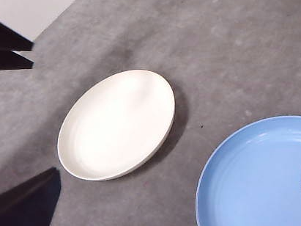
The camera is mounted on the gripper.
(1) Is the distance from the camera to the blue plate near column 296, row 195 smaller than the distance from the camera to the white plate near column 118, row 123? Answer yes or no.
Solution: Yes
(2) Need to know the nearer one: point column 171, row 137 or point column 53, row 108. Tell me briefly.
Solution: Going with point column 171, row 137.
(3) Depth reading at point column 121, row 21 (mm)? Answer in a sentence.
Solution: That's 708 millimeters.
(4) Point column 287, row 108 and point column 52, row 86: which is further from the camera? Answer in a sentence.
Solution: The more distant is point column 52, row 86.
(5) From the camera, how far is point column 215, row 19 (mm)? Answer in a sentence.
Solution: It's about 582 millimeters away.
